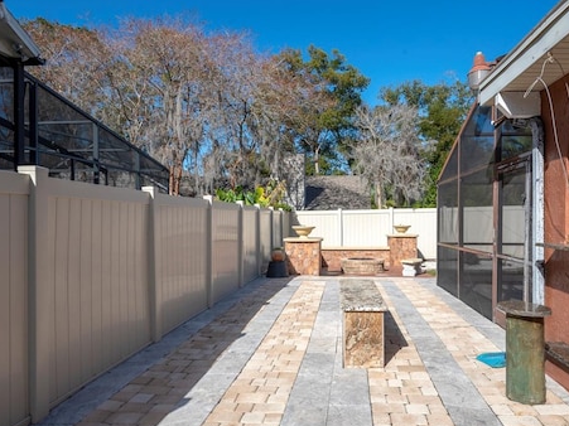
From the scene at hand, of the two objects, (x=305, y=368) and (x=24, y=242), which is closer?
(x=24, y=242)

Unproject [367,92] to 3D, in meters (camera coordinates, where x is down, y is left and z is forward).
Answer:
(-7.56, -5.24, 29.85)

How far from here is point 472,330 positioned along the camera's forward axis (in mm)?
6520

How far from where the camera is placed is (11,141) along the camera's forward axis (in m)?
7.31

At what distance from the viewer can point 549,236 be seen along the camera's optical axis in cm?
493

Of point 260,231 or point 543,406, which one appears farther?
point 260,231

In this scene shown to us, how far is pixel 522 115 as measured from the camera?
5070 mm

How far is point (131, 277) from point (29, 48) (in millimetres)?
3840

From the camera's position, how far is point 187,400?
13.1 feet

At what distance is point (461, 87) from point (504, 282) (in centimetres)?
2553

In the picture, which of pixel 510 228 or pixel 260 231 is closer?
pixel 510 228

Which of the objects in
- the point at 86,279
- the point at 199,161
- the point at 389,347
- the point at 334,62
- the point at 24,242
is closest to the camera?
the point at 24,242

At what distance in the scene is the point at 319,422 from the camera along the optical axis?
3.54m

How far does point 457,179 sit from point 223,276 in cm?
490

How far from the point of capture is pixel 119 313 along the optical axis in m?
4.95

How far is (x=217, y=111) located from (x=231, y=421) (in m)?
19.6

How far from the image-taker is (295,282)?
39.6 feet

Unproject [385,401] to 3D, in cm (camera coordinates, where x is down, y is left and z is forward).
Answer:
(161, -86, 397)

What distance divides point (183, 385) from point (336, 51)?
28003mm

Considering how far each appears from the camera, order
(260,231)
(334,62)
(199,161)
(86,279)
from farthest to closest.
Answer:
(334,62) → (199,161) → (260,231) → (86,279)

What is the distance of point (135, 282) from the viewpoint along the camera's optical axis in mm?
5339

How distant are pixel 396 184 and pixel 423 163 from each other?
2081 millimetres

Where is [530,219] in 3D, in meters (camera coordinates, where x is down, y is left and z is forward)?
(0.08, -2.80, 5.33)
